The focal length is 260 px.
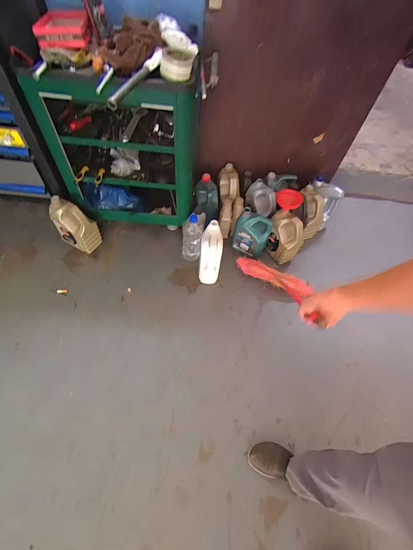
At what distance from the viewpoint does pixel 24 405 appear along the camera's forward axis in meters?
1.000

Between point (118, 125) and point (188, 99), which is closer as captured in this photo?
point (188, 99)

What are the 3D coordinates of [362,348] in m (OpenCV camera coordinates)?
(0.763, 0.359, 1.294)

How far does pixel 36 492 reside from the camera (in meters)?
0.889

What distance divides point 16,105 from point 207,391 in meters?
1.366

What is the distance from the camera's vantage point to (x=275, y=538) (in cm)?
88.6

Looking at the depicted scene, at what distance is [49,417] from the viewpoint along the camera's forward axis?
3.291ft

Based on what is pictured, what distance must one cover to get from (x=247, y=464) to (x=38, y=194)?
1.551m

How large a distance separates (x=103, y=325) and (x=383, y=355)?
1.342 m

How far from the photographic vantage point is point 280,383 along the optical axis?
47.25 inches

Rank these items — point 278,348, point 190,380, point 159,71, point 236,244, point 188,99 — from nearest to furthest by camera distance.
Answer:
point 159,71 → point 188,99 → point 190,380 → point 278,348 → point 236,244

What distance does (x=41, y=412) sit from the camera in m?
1.003

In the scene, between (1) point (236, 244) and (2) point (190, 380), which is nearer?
(2) point (190, 380)

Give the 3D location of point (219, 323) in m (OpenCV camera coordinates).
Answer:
(0.061, 0.239, 1.290)

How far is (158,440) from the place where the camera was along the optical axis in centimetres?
102.9

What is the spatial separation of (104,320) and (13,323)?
368 mm

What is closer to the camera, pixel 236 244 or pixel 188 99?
pixel 188 99

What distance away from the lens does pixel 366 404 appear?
45.93 inches

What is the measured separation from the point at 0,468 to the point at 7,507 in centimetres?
11.4

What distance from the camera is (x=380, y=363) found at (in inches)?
49.52

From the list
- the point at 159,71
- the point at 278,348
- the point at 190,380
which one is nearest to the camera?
the point at 159,71

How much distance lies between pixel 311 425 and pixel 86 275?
125.6 cm

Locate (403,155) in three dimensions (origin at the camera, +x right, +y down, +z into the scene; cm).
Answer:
(143.4, -87.2, 192.3)
